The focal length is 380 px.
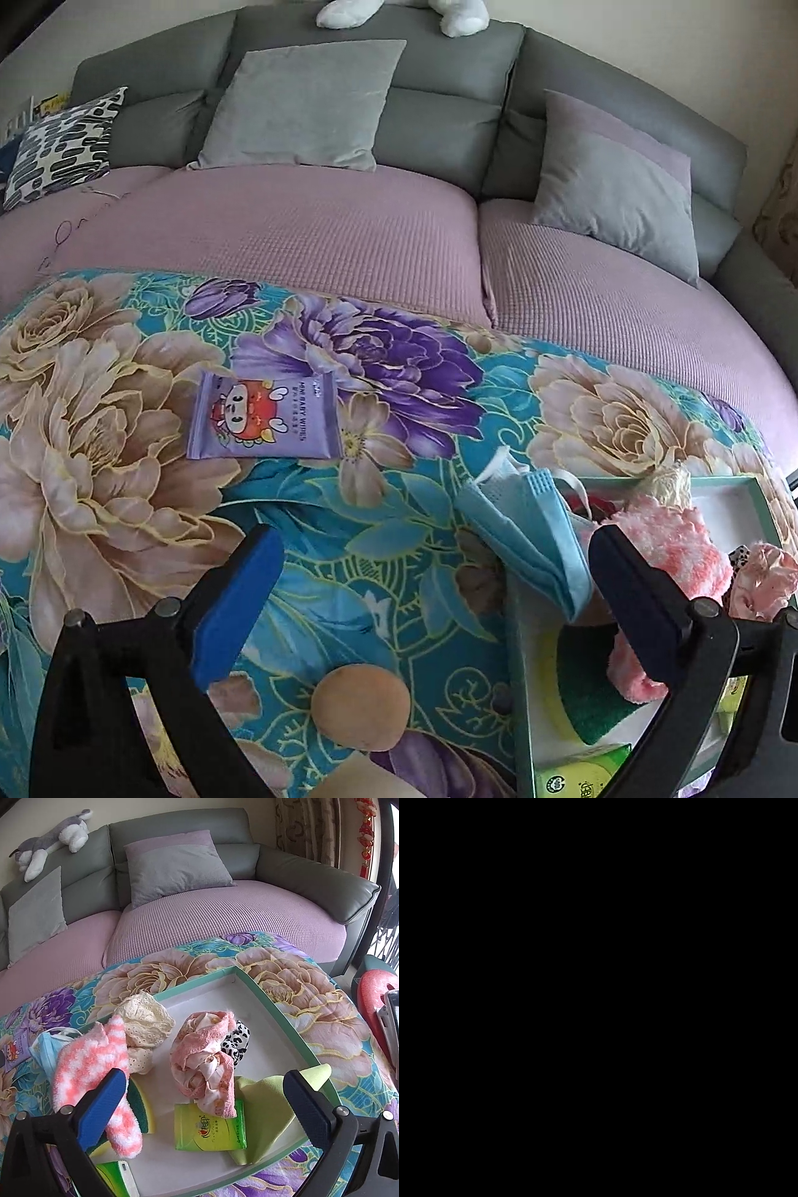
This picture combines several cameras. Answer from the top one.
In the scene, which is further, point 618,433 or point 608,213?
point 608,213

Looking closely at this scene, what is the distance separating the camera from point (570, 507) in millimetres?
219

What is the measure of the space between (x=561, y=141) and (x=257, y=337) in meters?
0.71

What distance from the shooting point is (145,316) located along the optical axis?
11.79 inches

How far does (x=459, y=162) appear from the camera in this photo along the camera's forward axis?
740 mm

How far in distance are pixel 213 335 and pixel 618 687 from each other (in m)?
0.37

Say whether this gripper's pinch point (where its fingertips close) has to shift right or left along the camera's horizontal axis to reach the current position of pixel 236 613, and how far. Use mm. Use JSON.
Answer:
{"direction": "left", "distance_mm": 54}

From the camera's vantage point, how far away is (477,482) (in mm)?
178

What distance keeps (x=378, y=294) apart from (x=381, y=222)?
0.17 metres

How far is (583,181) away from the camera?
0.57 meters

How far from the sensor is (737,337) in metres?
0.52

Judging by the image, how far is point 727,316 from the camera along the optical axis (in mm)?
570

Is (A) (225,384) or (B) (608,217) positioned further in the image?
(B) (608,217)

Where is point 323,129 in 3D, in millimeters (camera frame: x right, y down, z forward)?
(-162, -536, 597)

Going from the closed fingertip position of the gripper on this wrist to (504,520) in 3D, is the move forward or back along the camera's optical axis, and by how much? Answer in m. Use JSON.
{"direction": "forward", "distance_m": 0.039}

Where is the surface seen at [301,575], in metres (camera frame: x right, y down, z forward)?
(-0.056, 0.097, 0.190)

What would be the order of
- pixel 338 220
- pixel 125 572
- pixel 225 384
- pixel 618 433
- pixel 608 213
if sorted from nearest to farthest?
pixel 125 572, pixel 225 384, pixel 618 433, pixel 338 220, pixel 608 213

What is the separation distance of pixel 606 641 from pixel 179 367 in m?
0.35

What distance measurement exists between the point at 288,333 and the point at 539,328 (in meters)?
0.29

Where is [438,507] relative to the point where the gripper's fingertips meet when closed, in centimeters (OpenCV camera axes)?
(1.3, 2.5, 10.3)

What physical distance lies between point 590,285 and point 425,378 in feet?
1.11

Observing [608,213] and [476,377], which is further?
[608,213]

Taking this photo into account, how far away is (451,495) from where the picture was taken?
238mm

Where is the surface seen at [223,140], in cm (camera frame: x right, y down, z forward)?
(-37.4, -53.7, 58.3)

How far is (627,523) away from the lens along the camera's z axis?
0.574 ft

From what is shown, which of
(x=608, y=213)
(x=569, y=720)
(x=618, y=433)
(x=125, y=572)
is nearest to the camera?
(x=569, y=720)

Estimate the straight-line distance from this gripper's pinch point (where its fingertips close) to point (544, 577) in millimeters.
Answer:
77
